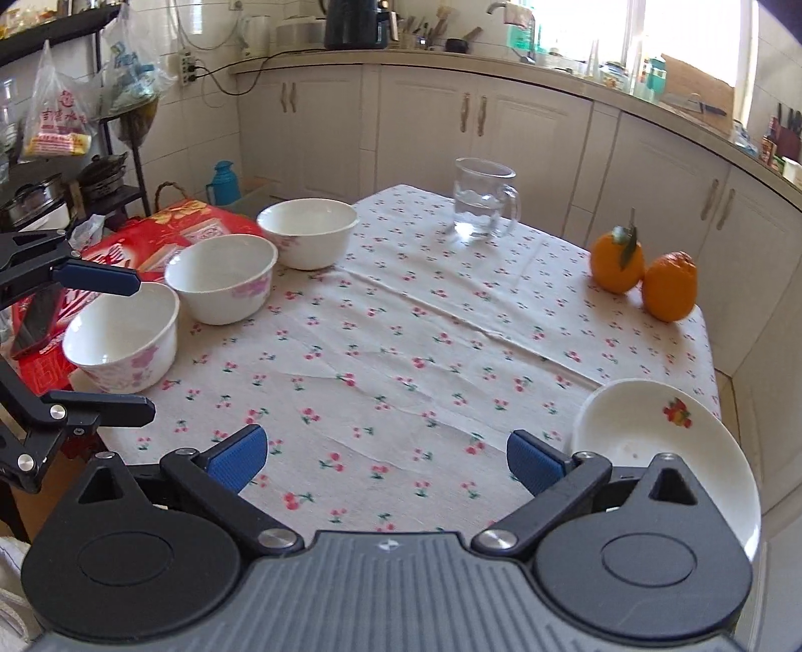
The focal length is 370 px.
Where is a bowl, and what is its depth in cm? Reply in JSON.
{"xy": [324, 218], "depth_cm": 42.5}
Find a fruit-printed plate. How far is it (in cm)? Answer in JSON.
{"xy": [627, 422], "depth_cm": 24.6}
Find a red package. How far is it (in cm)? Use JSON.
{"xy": [143, 245], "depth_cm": 49.6}
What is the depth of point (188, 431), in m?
0.240
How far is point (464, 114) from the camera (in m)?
1.046
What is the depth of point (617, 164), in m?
0.867
